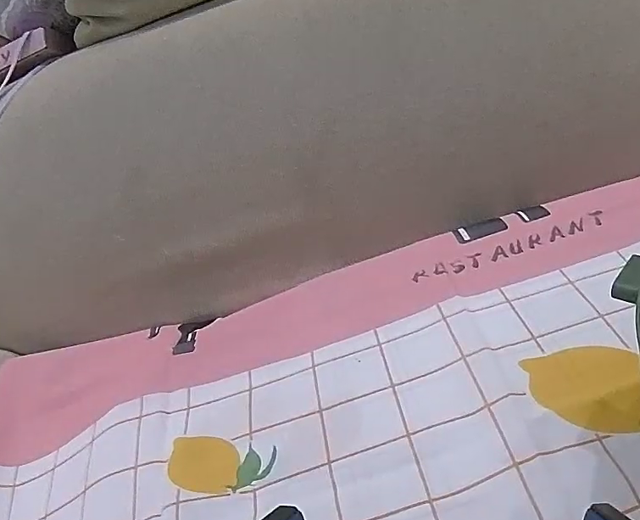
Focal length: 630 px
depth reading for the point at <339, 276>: 551 mm
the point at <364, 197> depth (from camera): 570 mm
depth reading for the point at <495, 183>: 563 mm
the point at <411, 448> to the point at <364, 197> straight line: 277 mm
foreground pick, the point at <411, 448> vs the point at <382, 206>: the point at <411, 448>
